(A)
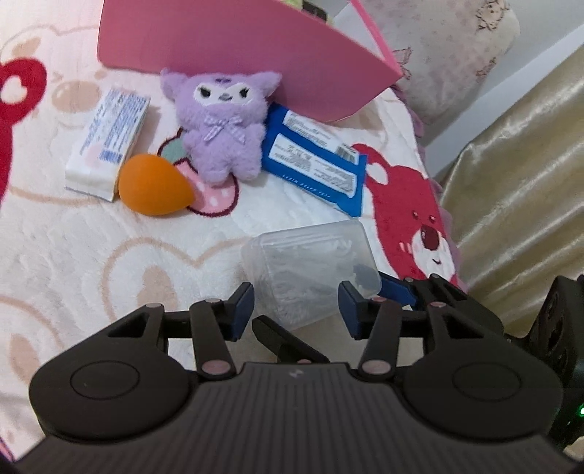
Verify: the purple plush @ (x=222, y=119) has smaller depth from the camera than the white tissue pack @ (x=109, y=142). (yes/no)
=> no
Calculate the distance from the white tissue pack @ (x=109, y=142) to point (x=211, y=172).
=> 3.1in
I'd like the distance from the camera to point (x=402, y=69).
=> 16.5in
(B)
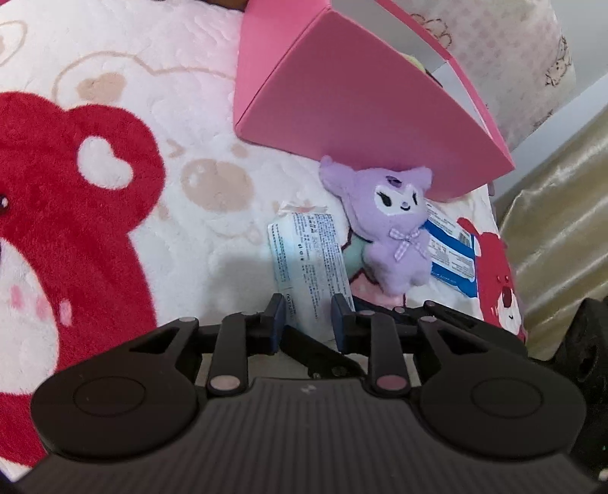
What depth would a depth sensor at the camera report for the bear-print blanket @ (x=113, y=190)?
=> 4.9in
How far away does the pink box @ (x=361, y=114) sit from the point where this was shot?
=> 6.7in
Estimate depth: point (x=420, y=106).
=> 6.4in
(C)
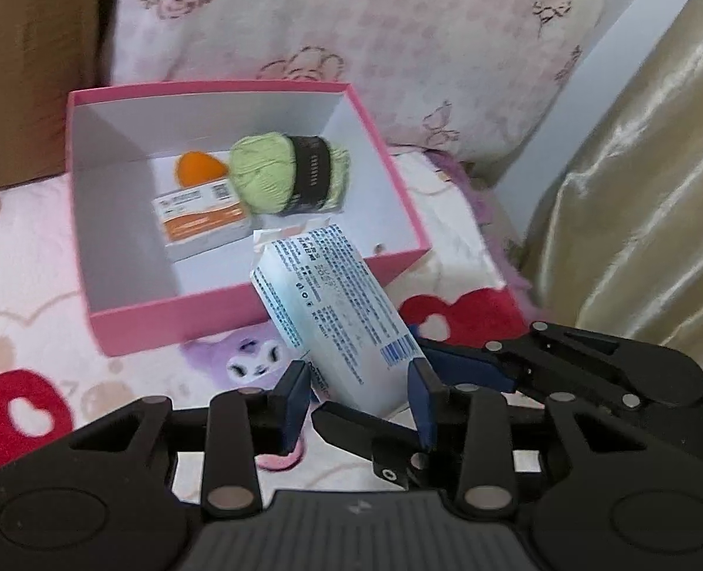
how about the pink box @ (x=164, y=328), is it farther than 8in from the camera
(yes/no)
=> yes
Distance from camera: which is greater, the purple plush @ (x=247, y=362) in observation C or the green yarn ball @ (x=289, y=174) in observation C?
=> the green yarn ball
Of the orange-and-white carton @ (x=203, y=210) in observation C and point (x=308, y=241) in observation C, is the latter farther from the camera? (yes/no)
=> no
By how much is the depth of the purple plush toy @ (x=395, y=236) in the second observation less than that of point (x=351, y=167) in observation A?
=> 2.8in
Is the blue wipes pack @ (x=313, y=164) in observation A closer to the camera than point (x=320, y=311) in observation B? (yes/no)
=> no
